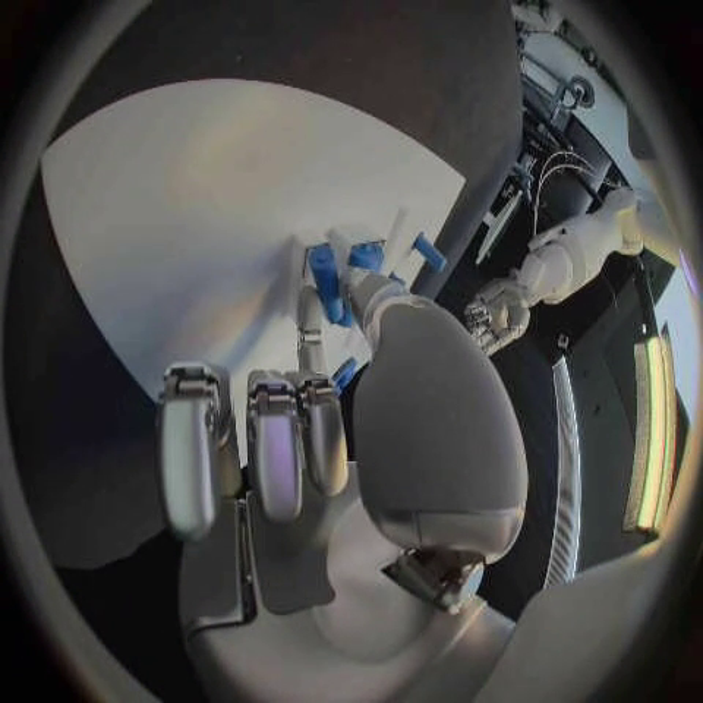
(1) How far is point <210, 239> from where the picture was taken? Answer in a sentence.
Solution: Point <210, 239> is at a depth of 77 mm.
(2) I'm trying to tell which is farther from the camera, point <255, 237> or point <422, 287>. Answer in a sentence.
Solution: Of point <255, 237> and point <422, 287>, the one with the larger depth is point <422, 287>.
(3) For my depth test, please say which of point <314, 188> and point <216, 235> is the farther object. Answer in a sentence.
Solution: When point <314, 188> and point <216, 235> are compared by camera distance, the farther is point <314, 188>.
(4) How much distance separates the camera from point <337, 151>? Answer in a sentence.
Solution: Seen from the camera, point <337, 151> lies at a depth of 93 mm.
(5) Checking: how far is point <243, 378> from my camera right now? Answer in a sentence.
Solution: The z-distance from the camera to point <243, 378> is 162 mm.
(6) how far between point <243, 378> and point <216, 235>
Answer in a sentence.
Solution: Point <216, 235> lies at a distance from point <243, 378> of about 110 mm.
(7) How far apart, point to point, are point <210, 239> and point <422, 287>? Answer in a sentence.
Solution: From point <210, 239> to point <422, 287> it is 455 mm.
